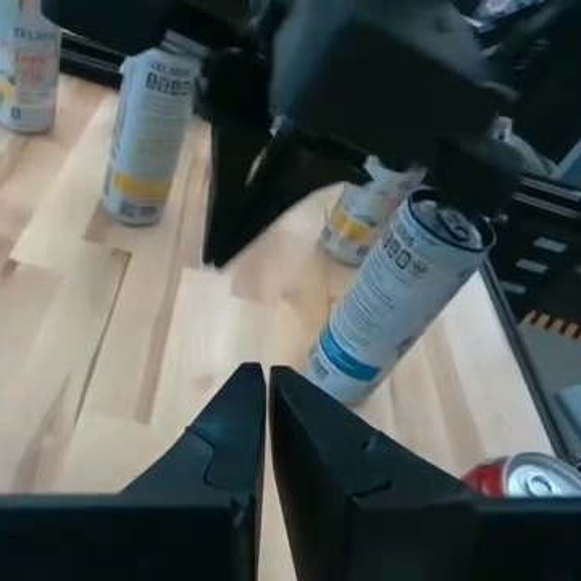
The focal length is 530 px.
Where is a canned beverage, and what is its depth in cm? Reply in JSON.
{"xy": [428, 255], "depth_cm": 28.7}
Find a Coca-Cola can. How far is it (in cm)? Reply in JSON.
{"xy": [531, 475], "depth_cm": 23.0}
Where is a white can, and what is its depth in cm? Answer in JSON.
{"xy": [26, 33], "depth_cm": 44.6}
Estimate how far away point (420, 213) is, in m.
0.294
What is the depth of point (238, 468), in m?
0.063
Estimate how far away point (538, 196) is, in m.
0.727
